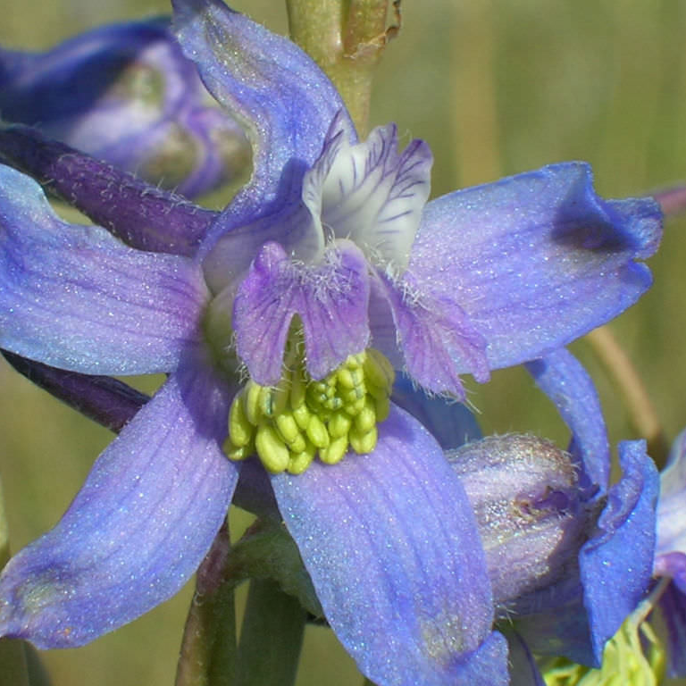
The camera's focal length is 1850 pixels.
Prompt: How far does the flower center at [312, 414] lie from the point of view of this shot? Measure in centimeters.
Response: 6.6 cm.

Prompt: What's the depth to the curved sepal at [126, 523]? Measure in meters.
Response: 0.062 m.

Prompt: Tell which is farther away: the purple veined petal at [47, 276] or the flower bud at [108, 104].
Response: The flower bud.

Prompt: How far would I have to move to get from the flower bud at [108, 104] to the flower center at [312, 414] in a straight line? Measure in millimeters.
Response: 29 mm.

